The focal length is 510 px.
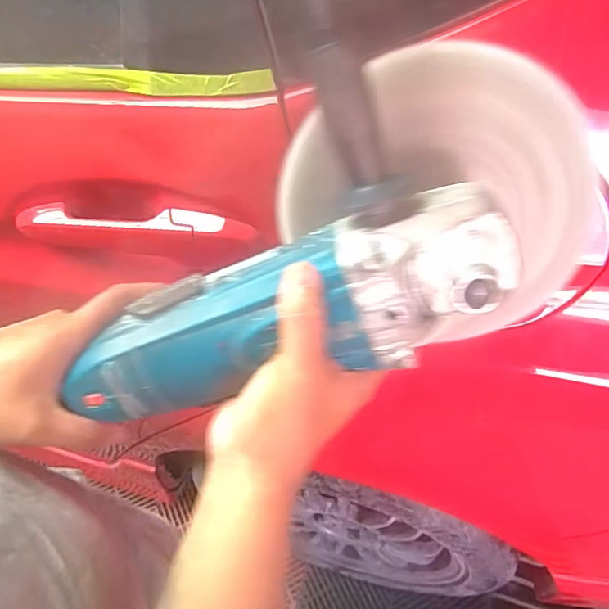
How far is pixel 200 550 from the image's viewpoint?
0.291m

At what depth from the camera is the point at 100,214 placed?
1.538 feet

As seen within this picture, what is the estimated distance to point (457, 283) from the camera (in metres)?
0.299

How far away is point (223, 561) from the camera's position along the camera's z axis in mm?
282

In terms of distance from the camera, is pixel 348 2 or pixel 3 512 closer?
pixel 3 512

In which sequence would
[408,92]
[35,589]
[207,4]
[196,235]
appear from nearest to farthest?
[35,589] → [408,92] → [207,4] → [196,235]

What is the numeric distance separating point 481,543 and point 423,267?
62.6cm

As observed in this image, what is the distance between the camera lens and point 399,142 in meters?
0.351

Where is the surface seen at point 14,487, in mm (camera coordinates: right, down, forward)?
(-179, 113, 324)

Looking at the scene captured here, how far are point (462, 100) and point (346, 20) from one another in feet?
0.341

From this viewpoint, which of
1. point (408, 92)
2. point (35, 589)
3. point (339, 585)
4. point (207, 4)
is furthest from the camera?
point (339, 585)

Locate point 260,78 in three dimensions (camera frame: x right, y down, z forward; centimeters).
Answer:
(-3.4, -17.9, 40.0)

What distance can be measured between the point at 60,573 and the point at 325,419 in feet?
0.564

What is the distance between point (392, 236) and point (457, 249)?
40 millimetres

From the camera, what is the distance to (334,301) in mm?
288

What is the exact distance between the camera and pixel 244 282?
0.311 metres

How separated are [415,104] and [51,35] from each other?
34.0 cm

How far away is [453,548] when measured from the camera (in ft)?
2.553

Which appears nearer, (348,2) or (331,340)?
(331,340)

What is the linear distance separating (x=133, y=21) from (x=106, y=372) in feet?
0.937

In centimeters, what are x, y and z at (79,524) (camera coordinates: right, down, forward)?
(-14.4, 14.2, 33.7)

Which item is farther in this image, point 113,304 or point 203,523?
point 113,304

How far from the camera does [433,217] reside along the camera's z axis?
289 mm
